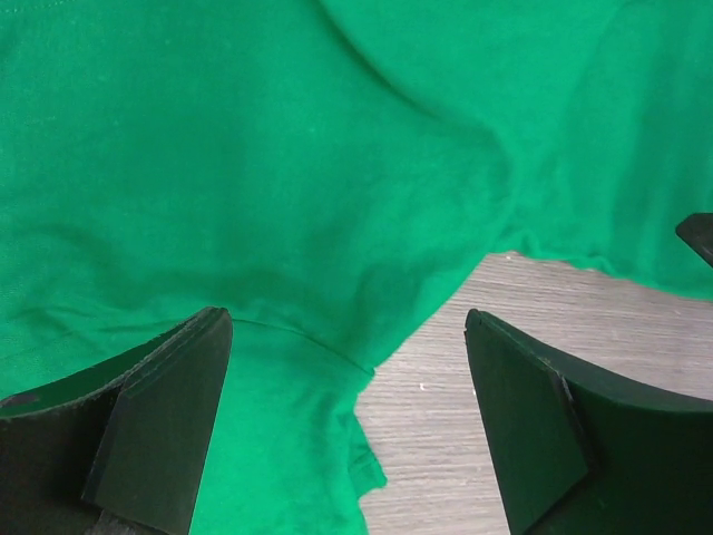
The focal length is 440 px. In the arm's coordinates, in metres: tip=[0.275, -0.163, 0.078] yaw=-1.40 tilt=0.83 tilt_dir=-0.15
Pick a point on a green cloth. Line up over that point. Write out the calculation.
Green cloth: pixel (308, 166)
Going straight down, the gripper lands at: (308, 296)
Offset right in the picture ≈ -0.001 m
Offset up in the picture ≈ 0.059 m
Picture right, in the arm's axes = (cos(yaw), sin(yaw)) = (cos(-1.40), sin(-1.40)) = (0.170, -0.985)
Picture up, in the arm's axes = (-sin(yaw), cos(yaw)) = (0.985, 0.170)
Move = offset right × picture right + offset up × picture up = -0.001 × (0.170, -0.985) + 0.059 × (0.985, 0.170) = (0.058, 0.011) m
Target = tip + move = (0.275, -0.163) + (0.058, 0.011) = (0.333, -0.152) m
Distance to move = √(0.058² + 0.011²) = 0.059 m
Lined up already (within 0.02 m)? 0.059 ≥ 0.02, so no
